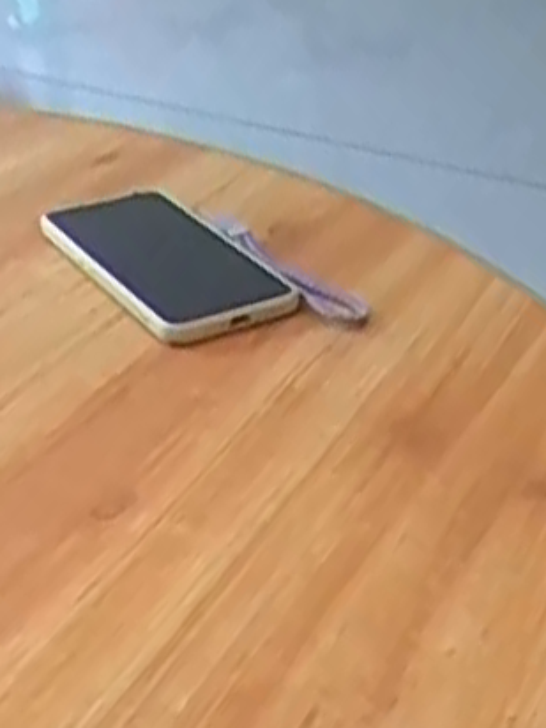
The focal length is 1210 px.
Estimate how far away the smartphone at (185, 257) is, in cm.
64.2
